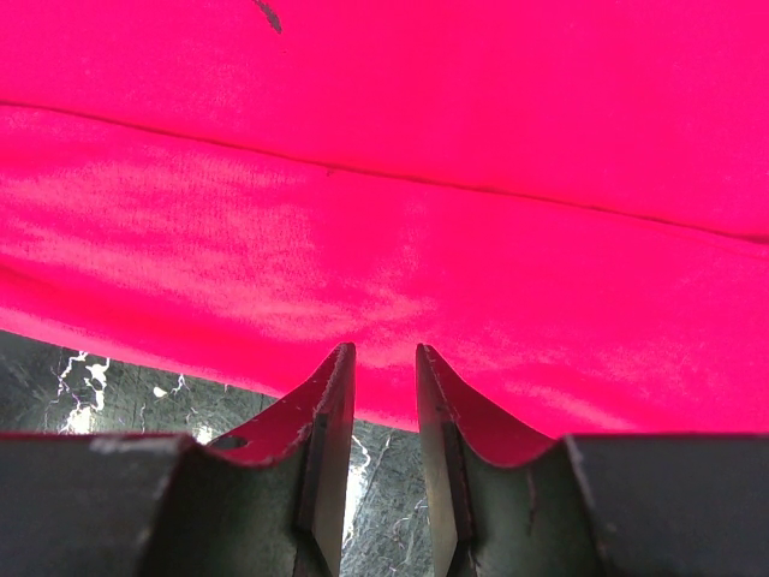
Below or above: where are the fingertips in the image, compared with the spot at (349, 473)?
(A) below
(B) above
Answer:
B
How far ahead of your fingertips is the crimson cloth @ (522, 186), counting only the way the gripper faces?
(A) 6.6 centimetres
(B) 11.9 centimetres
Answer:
A
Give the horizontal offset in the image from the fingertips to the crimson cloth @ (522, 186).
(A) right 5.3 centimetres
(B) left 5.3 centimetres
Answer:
A
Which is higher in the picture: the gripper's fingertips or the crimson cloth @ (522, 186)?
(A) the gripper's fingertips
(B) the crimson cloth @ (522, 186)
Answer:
B
